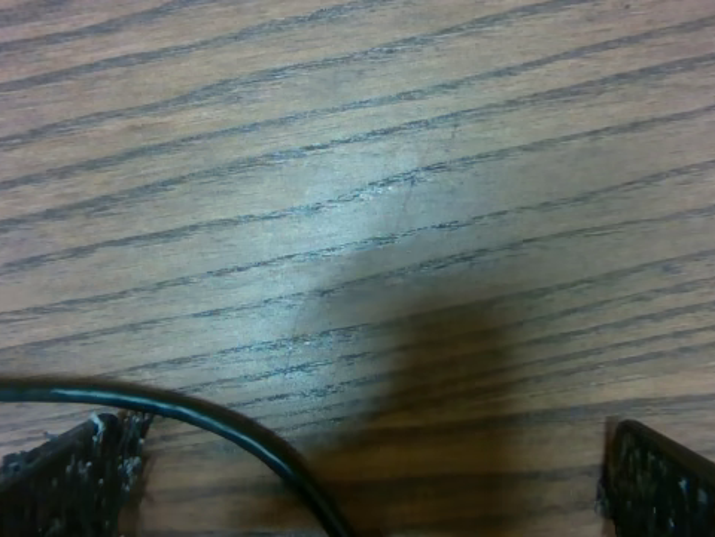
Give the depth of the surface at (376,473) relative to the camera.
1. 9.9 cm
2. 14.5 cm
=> 1.
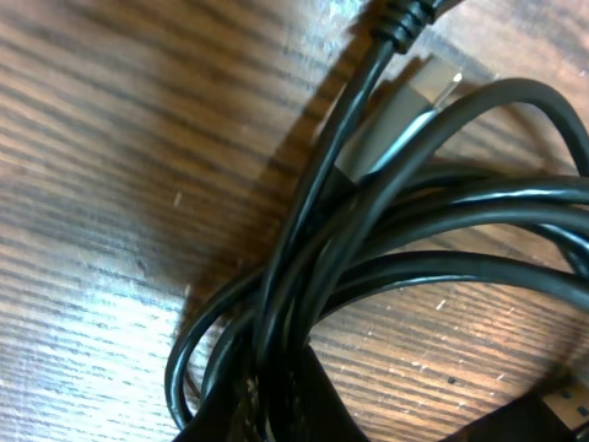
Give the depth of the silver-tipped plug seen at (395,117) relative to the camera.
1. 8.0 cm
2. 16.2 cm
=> 1.
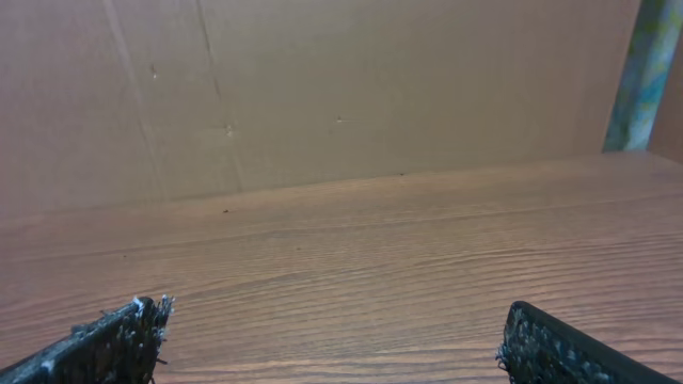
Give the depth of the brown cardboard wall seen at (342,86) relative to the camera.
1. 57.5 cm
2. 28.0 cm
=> 1.
